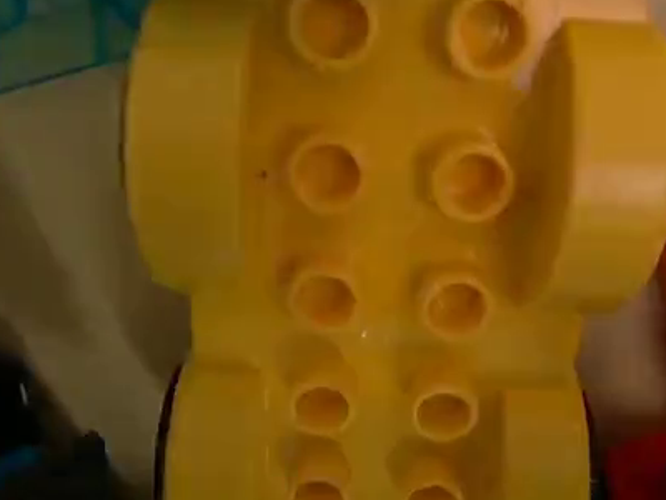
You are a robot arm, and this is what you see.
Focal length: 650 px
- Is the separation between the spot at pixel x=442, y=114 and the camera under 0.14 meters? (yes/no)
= Yes.
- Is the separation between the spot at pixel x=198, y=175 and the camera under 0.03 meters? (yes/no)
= No.
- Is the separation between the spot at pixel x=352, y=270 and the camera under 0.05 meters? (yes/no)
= No.
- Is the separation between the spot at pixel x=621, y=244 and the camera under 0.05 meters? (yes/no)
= No.
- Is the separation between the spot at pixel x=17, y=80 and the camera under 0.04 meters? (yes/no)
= No.
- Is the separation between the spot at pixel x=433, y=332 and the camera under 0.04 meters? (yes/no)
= No.
